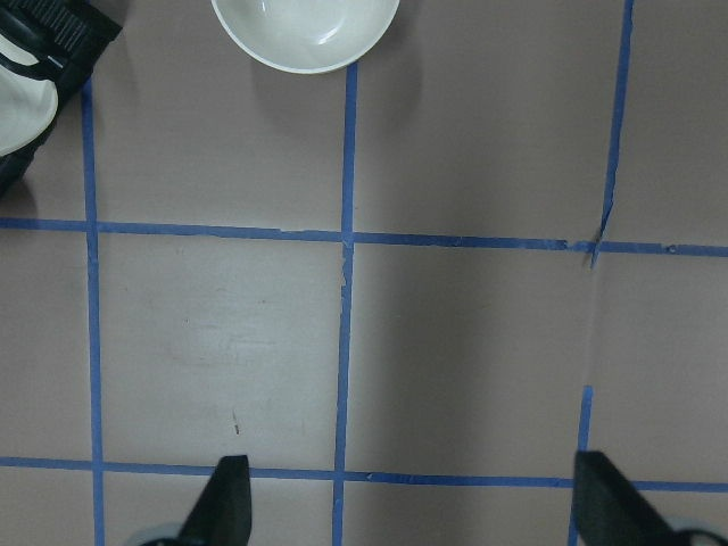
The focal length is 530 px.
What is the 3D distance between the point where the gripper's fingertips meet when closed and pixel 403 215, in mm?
353

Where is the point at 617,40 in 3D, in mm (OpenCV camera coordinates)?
(225, -211, 473)

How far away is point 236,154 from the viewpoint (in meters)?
0.48

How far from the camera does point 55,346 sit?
50.8 cm

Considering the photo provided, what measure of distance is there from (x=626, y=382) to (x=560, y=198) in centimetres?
19.4

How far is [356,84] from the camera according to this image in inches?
18.77

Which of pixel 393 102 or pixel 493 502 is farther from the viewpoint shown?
pixel 493 502

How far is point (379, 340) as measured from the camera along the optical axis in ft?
1.67

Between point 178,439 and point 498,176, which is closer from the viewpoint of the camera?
point 498,176

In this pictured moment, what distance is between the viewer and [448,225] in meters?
0.49

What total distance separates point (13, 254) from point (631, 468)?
25.12 inches

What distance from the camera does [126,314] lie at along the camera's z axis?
1.655ft

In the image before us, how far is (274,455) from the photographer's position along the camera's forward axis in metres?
0.53

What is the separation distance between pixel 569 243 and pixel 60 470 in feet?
1.79

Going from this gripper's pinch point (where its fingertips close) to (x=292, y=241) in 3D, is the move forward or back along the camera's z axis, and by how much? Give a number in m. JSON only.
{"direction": "forward", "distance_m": 0.336}

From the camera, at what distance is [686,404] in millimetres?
521

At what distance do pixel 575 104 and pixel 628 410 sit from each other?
0.986 ft

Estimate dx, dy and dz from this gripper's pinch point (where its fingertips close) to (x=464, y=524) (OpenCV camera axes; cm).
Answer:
(8.7, 19.7, 37.7)

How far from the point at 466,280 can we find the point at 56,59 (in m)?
0.41

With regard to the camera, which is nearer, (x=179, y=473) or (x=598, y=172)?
(x=598, y=172)

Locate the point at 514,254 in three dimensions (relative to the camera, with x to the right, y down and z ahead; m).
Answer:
(0.139, -0.020, 0.498)

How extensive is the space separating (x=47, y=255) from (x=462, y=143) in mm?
402

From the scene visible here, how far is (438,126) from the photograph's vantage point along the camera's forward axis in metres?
0.48

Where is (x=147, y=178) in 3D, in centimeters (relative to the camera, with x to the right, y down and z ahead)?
(-20.3, -9.0, 48.7)

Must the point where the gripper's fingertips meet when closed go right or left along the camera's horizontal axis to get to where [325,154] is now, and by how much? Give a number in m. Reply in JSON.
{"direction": "left", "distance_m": 0.050}
